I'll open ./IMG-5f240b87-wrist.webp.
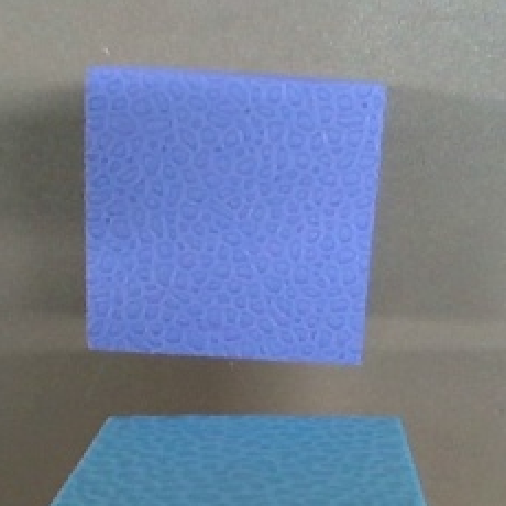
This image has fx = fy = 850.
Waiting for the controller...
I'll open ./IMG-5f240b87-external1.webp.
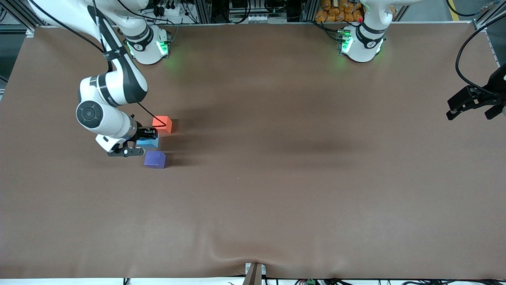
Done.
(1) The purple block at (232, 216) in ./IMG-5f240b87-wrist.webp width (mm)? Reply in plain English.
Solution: Looks like 59 millimeters.
